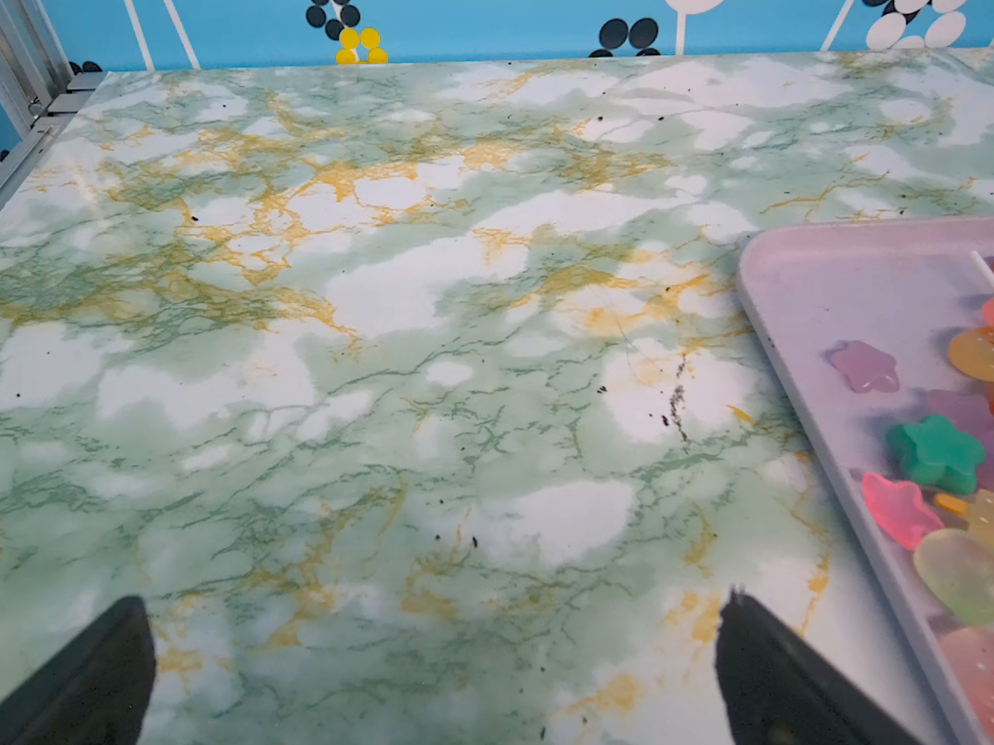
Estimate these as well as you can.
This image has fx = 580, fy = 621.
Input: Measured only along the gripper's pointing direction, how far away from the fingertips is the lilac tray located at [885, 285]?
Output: 15.8 centimeters.
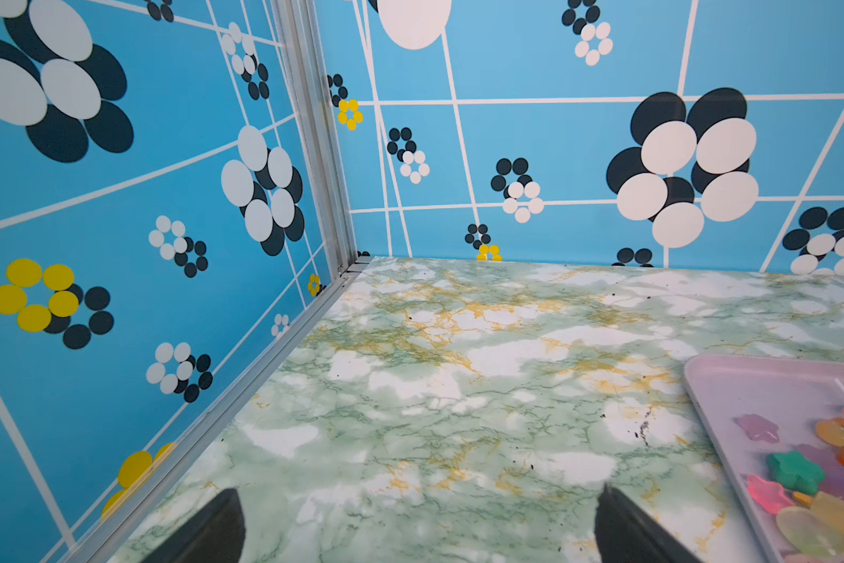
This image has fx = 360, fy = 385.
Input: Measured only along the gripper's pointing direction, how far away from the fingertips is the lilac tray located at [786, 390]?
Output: 15.3 centimeters.
